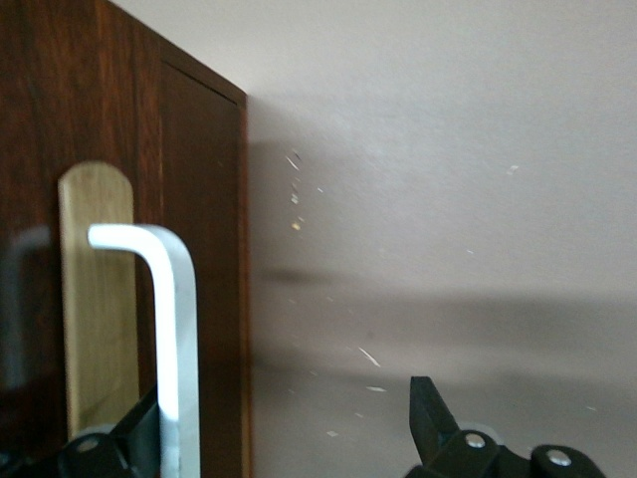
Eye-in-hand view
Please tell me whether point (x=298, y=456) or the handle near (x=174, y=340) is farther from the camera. point (x=298, y=456)
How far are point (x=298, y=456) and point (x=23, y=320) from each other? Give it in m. ~0.222 m
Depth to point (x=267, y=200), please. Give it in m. ~0.274 m
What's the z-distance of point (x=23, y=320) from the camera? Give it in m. ~0.117 m
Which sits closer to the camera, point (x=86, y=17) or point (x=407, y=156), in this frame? point (x=86, y=17)
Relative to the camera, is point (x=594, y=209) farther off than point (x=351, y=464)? no
